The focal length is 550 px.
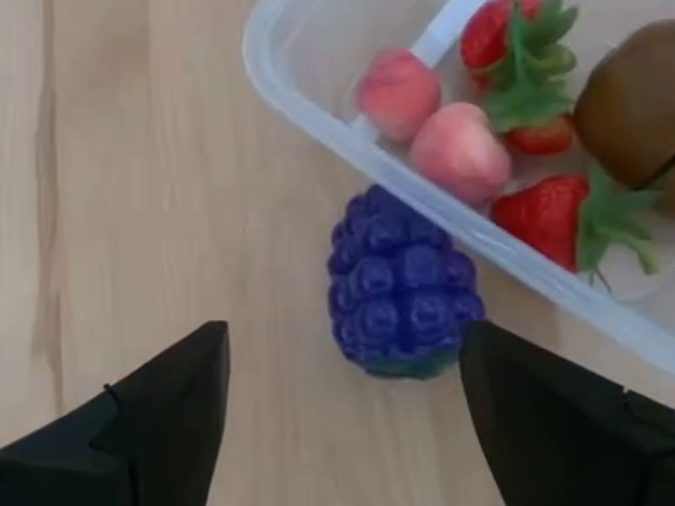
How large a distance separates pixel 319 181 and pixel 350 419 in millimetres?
89

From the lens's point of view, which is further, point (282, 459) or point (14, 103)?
point (14, 103)

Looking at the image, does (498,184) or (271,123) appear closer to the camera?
(498,184)

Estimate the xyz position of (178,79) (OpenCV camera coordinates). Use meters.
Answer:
(-0.068, -0.074, 0.230)

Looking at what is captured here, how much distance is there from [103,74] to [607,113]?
0.651ft

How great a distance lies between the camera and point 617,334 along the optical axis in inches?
5.69

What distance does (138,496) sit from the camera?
0.060 m

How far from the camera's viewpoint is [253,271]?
0.211 metres

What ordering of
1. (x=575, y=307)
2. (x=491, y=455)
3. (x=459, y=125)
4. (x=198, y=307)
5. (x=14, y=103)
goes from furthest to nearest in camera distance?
1. (x=14, y=103)
2. (x=198, y=307)
3. (x=459, y=125)
4. (x=575, y=307)
5. (x=491, y=455)

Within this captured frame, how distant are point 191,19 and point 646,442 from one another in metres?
0.232

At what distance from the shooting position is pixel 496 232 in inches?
5.90

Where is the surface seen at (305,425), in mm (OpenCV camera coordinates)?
(-12, 62, 198)

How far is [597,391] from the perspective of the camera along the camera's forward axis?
77 millimetres

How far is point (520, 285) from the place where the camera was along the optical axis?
0.199 m

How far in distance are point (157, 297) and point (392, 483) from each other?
11.1 centimetres

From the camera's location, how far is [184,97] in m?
0.228

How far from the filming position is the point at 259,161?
219 millimetres

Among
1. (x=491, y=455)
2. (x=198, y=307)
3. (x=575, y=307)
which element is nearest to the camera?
(x=491, y=455)

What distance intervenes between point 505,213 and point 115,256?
150 mm

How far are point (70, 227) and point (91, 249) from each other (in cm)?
1.4

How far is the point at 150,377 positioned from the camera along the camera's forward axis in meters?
0.077

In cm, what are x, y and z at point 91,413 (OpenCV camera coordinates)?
(-3.0, 2.0, 6.5)

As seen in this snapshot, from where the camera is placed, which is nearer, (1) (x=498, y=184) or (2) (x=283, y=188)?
(1) (x=498, y=184)
